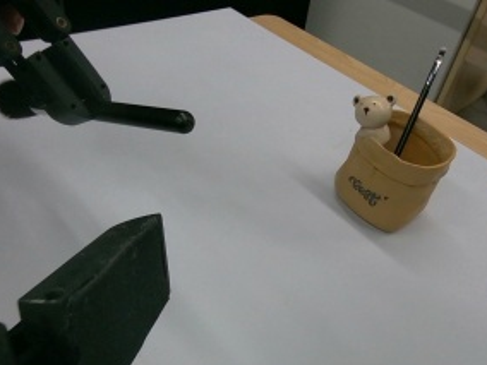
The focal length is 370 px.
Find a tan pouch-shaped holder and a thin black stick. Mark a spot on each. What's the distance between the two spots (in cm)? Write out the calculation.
Tan pouch-shaped holder: pixel (395, 182), depth: about 28.4 cm
Thin black stick: pixel (414, 115), depth: about 31.1 cm
Difference across the image: about 6.2 cm
Depth difference = 31.1 - 28.4 = 2.7 cm
Straight-line distance = sqrt(difference across the image^2 + depth difference^2) = sqrt(6.2^2 + 2.7^2) = 6.8 cm
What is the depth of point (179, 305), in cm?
24.8
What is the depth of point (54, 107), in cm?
20.1
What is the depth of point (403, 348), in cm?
25.1
